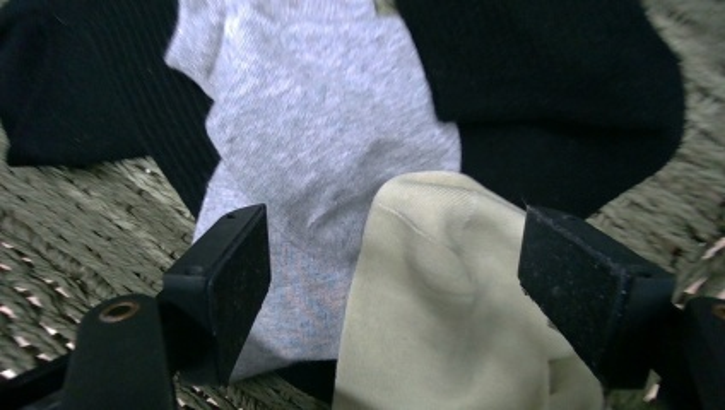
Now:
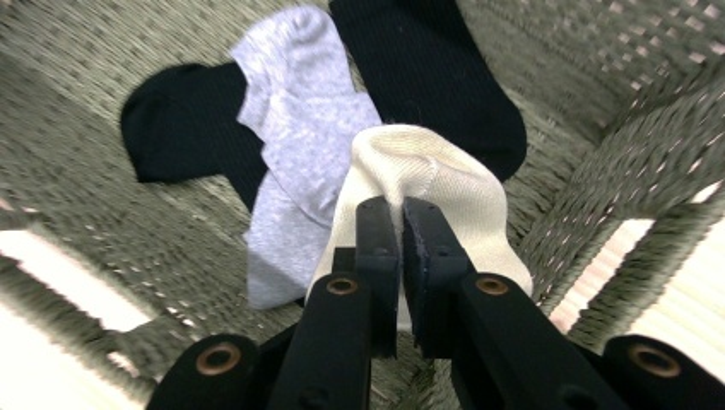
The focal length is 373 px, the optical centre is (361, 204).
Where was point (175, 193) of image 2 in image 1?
[84, 184]
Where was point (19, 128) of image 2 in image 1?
out of view
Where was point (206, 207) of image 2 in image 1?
[132, 208]
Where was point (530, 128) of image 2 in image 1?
[693, 92]
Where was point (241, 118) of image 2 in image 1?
[172, 58]
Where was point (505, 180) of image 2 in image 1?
[637, 184]
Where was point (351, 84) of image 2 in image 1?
[371, 4]
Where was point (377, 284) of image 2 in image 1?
on the gripper
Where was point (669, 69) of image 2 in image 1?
out of view
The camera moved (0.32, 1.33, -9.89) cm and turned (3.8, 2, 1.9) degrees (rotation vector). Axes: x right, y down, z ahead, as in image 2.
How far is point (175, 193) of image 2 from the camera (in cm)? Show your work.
In image 1: (84, 184)
Lens distortion: small
With the camera's turn undone = (84, 184) rotated by (-3.8, -2, -1.9) degrees = (63, 218)
Disparity in x = 63 - 175 = -112 px
Pixels from centre = 63 - 361 = -298 px
Depth = (focal length × move right - pixels from centre × move ahead) / disparity = (373 × 0.32 - (-298) × (-9.89)) / (-112) = (119.36 - 2947.22) / (-112) = -2827.86 / (-112) = 25.2 cm
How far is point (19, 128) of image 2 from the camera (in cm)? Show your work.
In image 1: out of view, so can't triangulate
Depth by eye ≈ 25.7 cm
